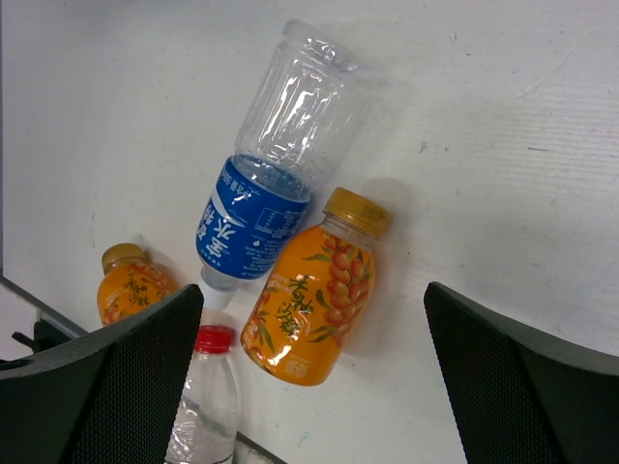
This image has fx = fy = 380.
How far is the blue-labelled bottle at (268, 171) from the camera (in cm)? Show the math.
Actual span ~ 5.8 cm
Endpoints: (233, 155), (313, 191)
Span in pixels = sqrt((313 - 233)**2 + (191 - 155)**2) = 88 px
Depth = focal length * actual span / span in pixels = 380 * 5.8 / 88 = 25.0 cm
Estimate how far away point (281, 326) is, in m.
0.22
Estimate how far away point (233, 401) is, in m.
0.32
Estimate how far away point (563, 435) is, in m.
0.07
